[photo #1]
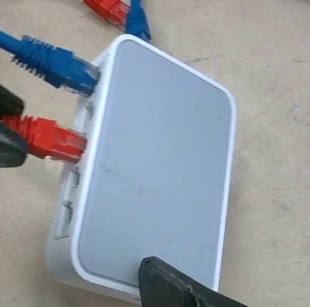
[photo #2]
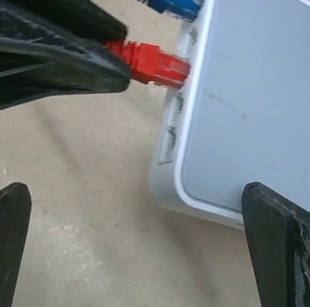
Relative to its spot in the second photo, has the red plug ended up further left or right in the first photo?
Left

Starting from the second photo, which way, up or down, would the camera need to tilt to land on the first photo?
Up

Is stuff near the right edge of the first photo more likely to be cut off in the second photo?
Yes

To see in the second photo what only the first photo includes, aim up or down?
Up

